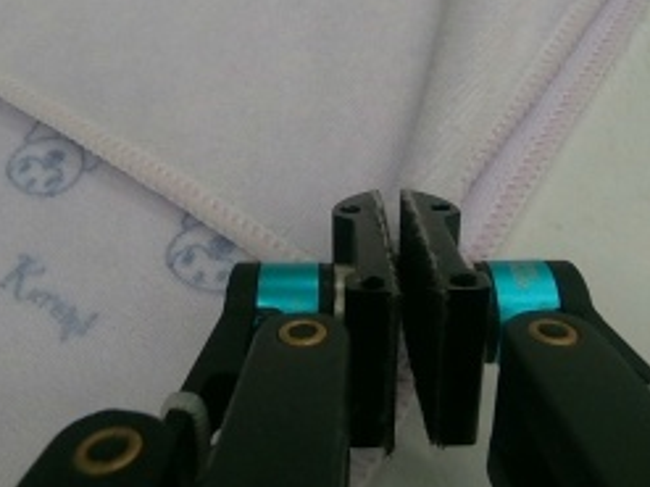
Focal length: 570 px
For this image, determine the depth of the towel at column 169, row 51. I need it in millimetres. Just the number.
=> 160
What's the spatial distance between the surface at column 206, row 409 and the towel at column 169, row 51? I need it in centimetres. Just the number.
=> 12.2
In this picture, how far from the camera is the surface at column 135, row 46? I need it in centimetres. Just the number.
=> 16.3
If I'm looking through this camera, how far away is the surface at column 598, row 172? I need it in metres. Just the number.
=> 0.125
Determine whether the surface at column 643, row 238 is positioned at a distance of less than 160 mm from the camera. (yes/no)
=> Yes
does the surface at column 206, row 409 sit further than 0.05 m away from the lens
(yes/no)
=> Yes
